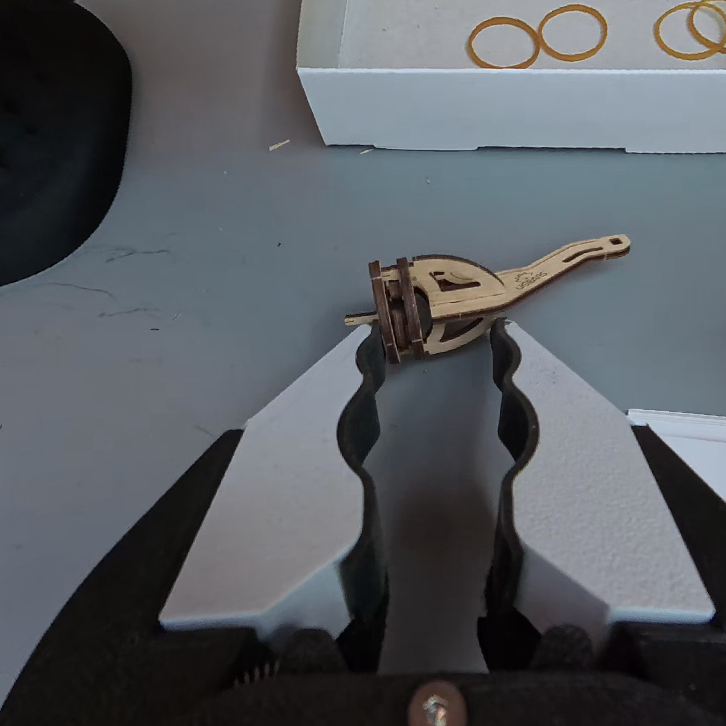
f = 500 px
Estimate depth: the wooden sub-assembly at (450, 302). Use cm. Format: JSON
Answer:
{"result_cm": 13.6}
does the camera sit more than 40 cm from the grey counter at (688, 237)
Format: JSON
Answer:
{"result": false}
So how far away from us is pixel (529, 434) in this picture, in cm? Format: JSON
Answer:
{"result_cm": 8.9}
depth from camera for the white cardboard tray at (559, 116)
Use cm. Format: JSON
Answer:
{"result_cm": 15.7}
